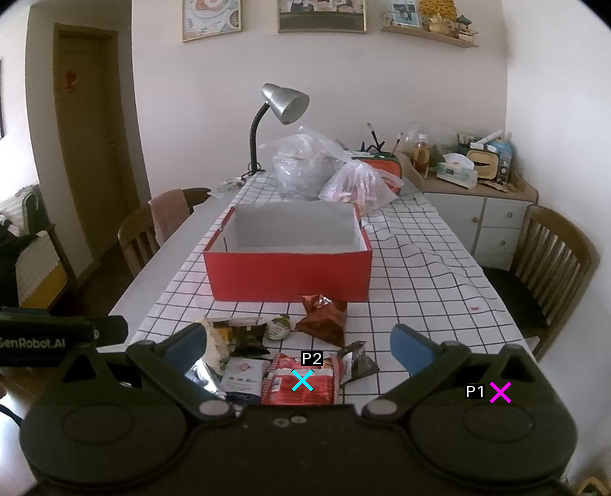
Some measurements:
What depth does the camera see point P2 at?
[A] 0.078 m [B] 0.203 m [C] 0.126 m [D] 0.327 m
[D]
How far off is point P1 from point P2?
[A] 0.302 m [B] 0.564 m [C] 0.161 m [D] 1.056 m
[A]
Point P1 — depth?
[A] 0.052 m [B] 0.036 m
[A]
